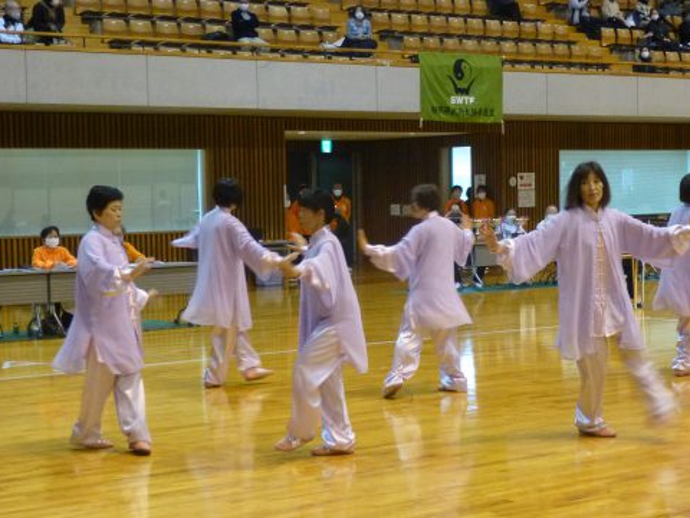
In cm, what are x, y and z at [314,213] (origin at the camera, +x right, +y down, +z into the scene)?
(-19, -27, 715)

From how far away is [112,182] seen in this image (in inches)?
783

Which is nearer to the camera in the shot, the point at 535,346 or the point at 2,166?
the point at 535,346

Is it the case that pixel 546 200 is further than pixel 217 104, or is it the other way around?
pixel 546 200

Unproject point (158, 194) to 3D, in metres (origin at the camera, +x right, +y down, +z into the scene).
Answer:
(-3.18, -1.09, 20.41)

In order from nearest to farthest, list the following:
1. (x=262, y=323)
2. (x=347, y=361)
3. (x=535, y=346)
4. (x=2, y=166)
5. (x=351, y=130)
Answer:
(x=347, y=361) → (x=535, y=346) → (x=262, y=323) → (x=2, y=166) → (x=351, y=130)

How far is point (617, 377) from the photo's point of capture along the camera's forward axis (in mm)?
10165

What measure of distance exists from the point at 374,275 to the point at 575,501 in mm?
16503

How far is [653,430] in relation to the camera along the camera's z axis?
7788 mm

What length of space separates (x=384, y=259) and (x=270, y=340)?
17.8 ft

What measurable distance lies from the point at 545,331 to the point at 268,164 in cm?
882

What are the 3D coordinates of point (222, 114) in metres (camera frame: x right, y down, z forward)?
(-2.10, -2.47, 20.45)

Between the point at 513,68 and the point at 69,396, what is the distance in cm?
1354

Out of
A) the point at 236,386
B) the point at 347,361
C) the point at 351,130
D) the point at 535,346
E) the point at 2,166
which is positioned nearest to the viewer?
the point at 347,361

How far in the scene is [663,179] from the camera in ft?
86.4

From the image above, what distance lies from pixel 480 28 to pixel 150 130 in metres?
7.15

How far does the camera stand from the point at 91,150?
19527 mm

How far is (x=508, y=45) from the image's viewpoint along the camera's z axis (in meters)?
22.7

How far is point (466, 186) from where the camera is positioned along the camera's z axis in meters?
24.6

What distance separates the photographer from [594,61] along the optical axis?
74.7 feet

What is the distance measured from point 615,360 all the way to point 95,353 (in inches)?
223

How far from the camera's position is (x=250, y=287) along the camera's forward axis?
809 inches

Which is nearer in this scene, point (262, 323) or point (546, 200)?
point (262, 323)
